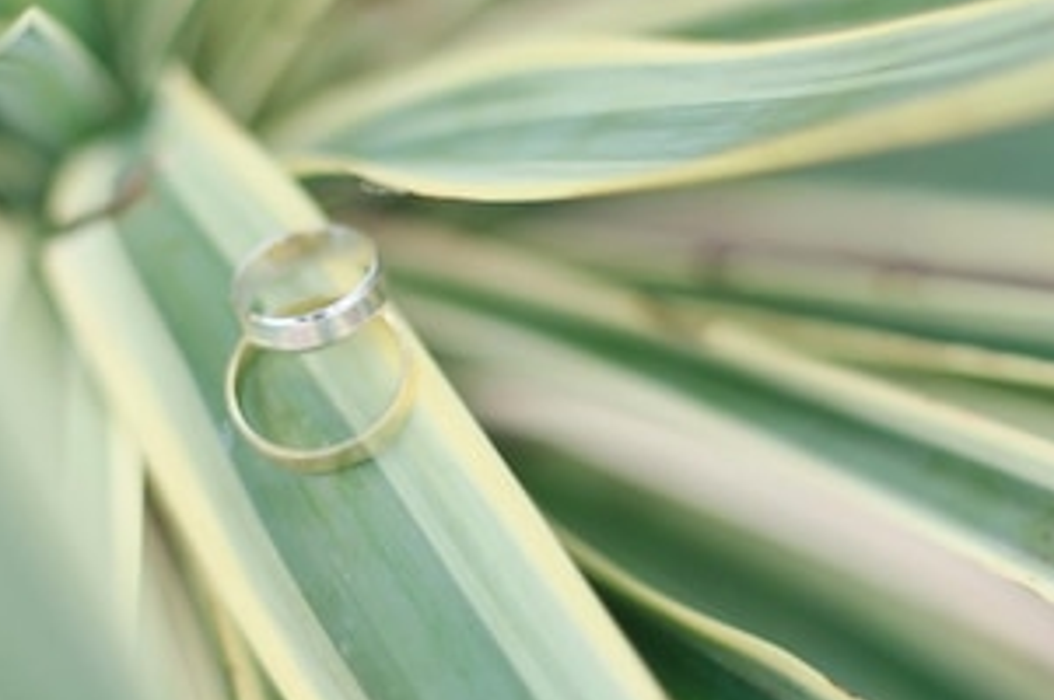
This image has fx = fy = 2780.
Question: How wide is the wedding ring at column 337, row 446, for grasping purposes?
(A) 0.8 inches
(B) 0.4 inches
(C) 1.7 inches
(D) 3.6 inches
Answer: A

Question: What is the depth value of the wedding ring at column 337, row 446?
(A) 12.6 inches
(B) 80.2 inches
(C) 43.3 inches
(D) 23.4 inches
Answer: A

